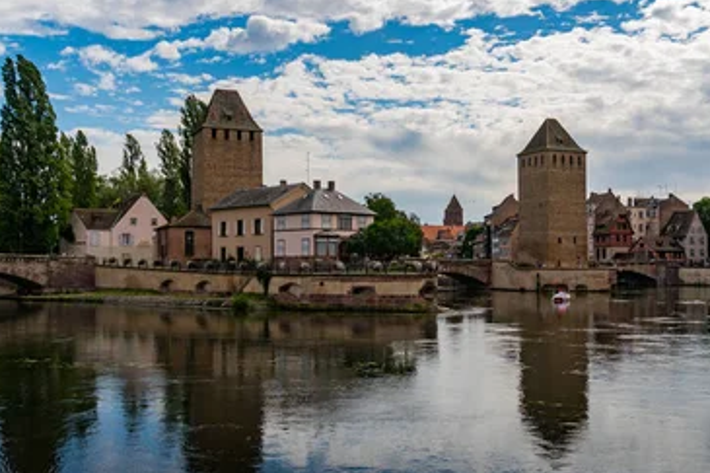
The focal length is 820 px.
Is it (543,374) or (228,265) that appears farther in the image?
(228,265)

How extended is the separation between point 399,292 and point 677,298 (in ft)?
94.5

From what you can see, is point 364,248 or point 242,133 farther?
point 242,133

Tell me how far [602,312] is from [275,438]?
38.7 meters

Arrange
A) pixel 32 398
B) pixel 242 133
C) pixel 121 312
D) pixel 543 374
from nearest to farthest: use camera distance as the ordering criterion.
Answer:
pixel 32 398 < pixel 543 374 < pixel 121 312 < pixel 242 133

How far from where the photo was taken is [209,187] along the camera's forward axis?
231ft

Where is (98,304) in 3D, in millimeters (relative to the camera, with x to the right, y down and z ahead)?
(-16582, 4441, 54140)

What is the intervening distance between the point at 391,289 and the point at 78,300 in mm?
22306

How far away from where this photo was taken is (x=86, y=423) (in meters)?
17.6

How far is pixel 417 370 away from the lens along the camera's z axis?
25366mm

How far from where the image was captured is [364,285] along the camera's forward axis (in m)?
47.8

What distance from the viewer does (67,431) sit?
1690cm

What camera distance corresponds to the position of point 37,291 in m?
60.1

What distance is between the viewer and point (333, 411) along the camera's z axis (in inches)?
744

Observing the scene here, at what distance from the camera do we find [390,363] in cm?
2713

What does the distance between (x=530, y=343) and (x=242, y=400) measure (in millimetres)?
16103

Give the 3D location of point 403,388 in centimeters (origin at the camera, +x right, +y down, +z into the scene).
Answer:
(133, 412, 2218)

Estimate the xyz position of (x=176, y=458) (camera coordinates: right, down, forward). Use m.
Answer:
(-3.17, 3.94, 14.67)

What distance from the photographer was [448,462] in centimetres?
1447

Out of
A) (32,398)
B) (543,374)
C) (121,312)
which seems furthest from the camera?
(121,312)

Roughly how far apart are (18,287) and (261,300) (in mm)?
24179

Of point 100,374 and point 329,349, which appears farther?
point 329,349

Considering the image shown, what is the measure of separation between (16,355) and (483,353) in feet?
53.5
